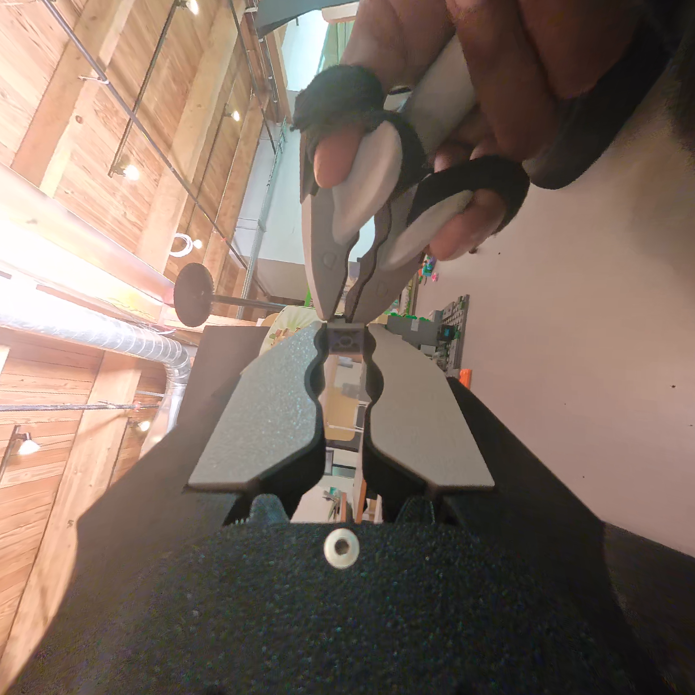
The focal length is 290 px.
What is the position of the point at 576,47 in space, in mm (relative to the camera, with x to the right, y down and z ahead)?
(68, -89, 86)

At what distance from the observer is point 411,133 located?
10.1 centimetres

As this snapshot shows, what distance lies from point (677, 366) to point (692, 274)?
0.031m

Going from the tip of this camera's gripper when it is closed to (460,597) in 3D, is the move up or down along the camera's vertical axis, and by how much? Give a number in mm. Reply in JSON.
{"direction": "down", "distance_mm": 47}

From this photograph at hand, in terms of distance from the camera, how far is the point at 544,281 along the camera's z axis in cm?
17.6

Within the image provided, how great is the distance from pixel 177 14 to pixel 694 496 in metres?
5.313

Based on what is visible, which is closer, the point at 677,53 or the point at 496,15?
the point at 496,15

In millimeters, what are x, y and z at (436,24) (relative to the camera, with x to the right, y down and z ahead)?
(32, -117, 106)

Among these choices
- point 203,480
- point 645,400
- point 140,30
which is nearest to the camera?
point 203,480

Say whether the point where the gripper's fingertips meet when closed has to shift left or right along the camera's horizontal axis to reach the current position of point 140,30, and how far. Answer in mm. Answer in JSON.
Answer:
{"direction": "left", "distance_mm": 2014}

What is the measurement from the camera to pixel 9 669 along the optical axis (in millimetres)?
2575

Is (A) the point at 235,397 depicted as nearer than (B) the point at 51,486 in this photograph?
Yes

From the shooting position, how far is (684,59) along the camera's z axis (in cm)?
11.1

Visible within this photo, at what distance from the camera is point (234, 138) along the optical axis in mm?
4787

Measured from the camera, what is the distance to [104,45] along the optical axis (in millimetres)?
2286

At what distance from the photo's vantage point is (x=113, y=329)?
2189mm

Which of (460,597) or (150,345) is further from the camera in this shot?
(150,345)

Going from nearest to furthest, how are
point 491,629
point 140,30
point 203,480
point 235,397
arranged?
1. point 491,629
2. point 203,480
3. point 235,397
4. point 140,30

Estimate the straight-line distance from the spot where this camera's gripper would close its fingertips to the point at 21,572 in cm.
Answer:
434.2

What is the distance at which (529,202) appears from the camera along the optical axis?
0.695 ft

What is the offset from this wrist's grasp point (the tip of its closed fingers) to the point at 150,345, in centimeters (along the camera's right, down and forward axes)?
(-176.9, -1.2, 248.0)

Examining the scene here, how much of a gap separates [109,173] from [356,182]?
12.463 ft

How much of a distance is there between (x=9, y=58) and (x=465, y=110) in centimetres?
347.0

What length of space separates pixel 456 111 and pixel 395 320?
27.5cm

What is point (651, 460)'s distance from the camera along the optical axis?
0.099m

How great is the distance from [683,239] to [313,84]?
14.5 centimetres

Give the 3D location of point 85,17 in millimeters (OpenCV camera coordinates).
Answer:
(-2081, -2628, 2320)
